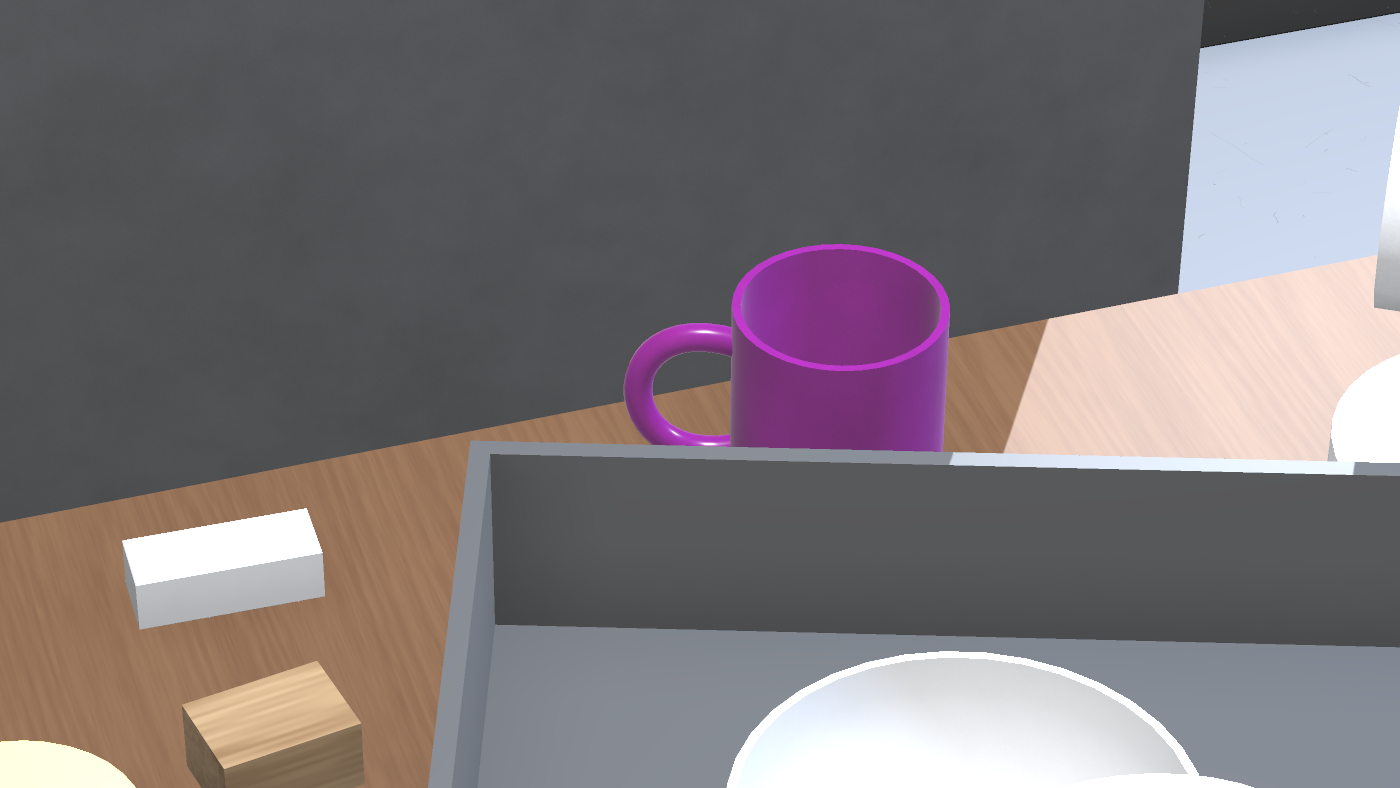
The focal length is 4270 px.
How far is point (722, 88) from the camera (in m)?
1.89
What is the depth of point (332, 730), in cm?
135.1
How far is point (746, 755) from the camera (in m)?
1.30
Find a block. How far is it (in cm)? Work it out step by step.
Position in the image: (275, 734)
Edges: (184, 732), (360, 723)
Size in the image = √((360 − 184)² + (732 − 723)²) = 176 px
Physical size ≈ 5.6 cm
Depth = focal length × physical size ÷ size in the image = 4270 × 5.6 ÷ 176 = 135.9 cm
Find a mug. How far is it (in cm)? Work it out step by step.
Position in the image: (825, 327)
Edges: (643, 342), (947, 349)
Size in the image = √((947 − 643)² + (349 − 342)²) = 304 px
Physical size ≈ 10.4 cm
Depth = focal length × physical size ÷ size in the image = 4270 × 10.4 ÷ 304 = 146.1 cm
